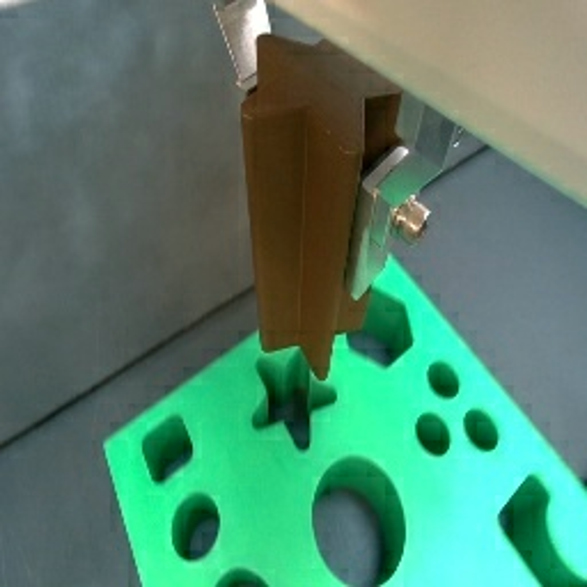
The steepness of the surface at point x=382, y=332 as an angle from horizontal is 87°.
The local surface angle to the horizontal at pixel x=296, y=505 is 1°.
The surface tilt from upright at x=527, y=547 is 2°.
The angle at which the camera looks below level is 52°.
